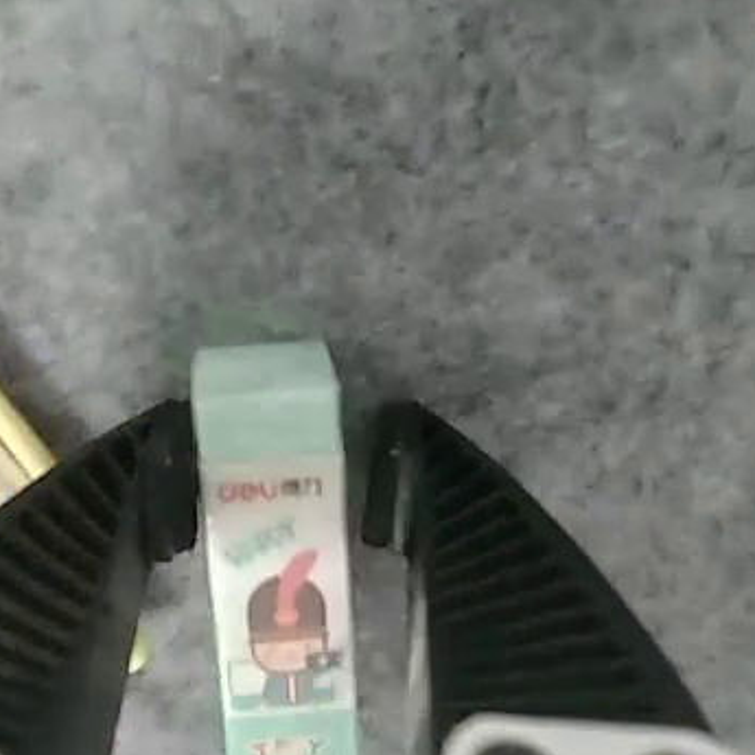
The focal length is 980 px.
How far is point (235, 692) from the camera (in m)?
0.117
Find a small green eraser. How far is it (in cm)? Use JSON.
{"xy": [263, 397], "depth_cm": 10.3}
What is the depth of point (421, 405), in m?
0.121
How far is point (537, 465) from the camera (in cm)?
12.5
